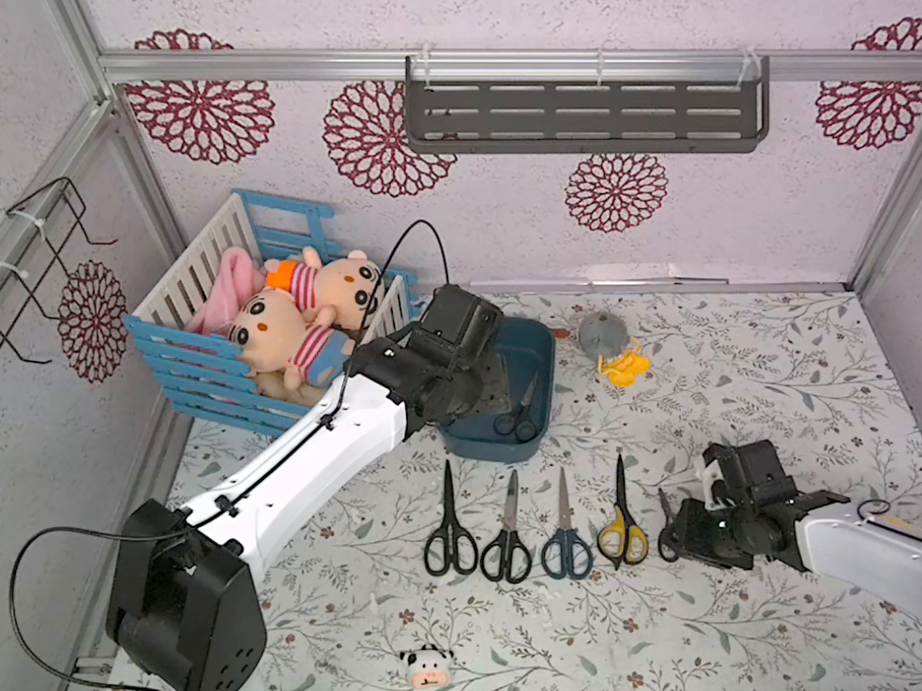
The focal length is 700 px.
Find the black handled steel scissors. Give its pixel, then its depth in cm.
(507, 555), 92.5 cm
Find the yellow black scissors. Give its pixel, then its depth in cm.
(621, 539), 93.6 cm
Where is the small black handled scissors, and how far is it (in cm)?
(524, 429), 104.8 cm
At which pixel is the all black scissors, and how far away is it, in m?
(450, 546), 0.930 m
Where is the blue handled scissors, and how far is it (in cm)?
(567, 551), 92.7 cm
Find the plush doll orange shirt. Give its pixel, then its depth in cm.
(341, 292), 105.5 cm
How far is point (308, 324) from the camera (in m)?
1.01
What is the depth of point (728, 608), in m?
0.89
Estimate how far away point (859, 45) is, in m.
0.97
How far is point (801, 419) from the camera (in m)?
1.07
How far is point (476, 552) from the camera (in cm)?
92.6
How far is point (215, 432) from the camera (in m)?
1.05
